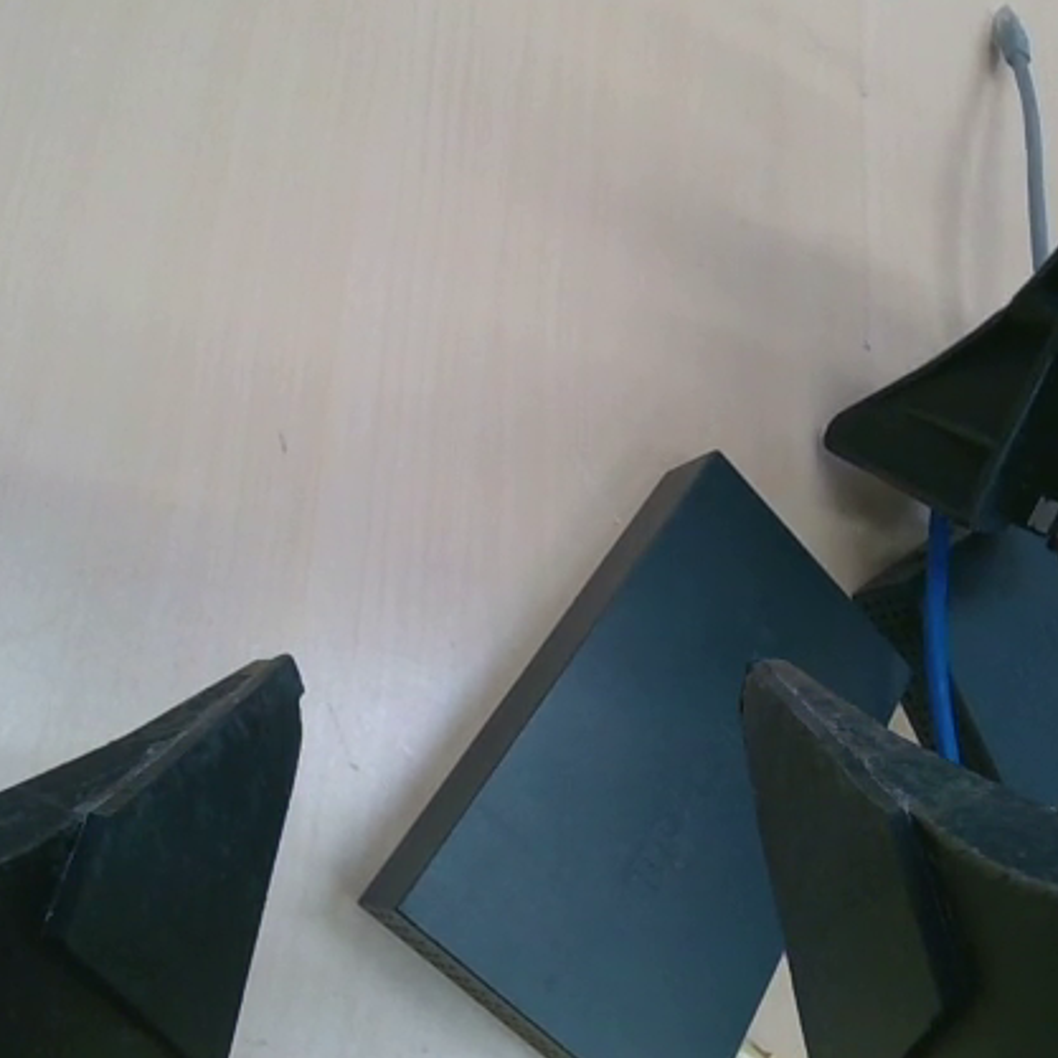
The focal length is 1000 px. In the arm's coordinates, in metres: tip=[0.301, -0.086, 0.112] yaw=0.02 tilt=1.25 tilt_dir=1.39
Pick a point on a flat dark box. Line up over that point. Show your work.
Flat dark box: at (630, 813)
Going straight down, the gripper lands at: (312, 753)
Offset right in the image ≈ 0.077 m
Offset up in the image ≈ -0.013 m
Image right, in the arm's axes = (cos(yaw), sin(yaw)) = (cos(0.02), sin(0.02)) = (1.000, 0.020)
Image up, in the arm's axes = (-sin(yaw), cos(yaw)) = (-0.020, 1.000)
Move = offset right * image right + offset up * image up = 0.077 * (1.000, 0.020) + (-0.013) * (-0.020, 1.000) = (0.077, -0.011) m
Target = tip + move = (0.301, -0.086) + (0.077, -0.011) = (0.378, -0.097) m
Distance to move = sqrt(0.077^2 + (-0.011)^2) = 0.078 m
Lined up to begin with (within 0.02 m)? 0.078 >= 0.02, so no
